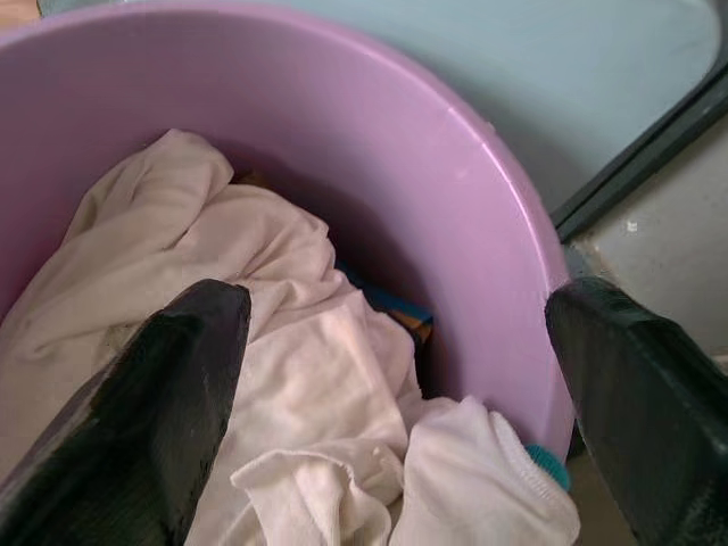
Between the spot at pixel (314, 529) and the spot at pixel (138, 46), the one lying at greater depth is the spot at pixel (138, 46).
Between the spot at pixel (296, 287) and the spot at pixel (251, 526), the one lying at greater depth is the spot at pixel (296, 287).
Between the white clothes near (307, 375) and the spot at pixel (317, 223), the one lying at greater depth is the spot at pixel (317, 223).
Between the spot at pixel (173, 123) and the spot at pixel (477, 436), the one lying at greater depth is the spot at pixel (173, 123).
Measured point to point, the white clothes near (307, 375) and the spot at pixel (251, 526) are 0.07 metres apart.
